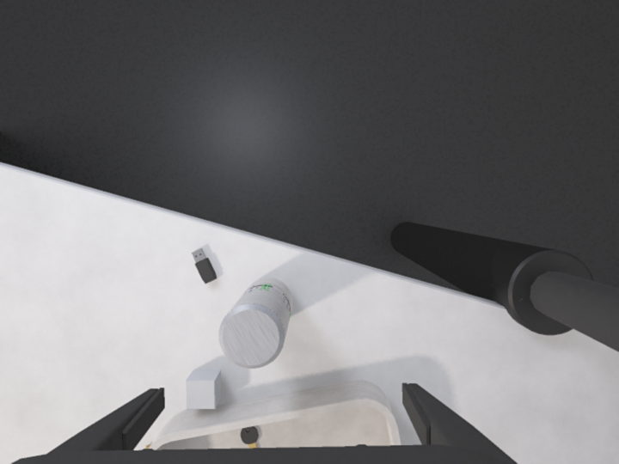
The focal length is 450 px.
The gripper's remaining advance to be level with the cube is 13 in.
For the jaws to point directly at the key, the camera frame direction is down.
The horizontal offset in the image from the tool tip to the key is 2 in to the left.
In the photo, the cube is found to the left of the gripper.
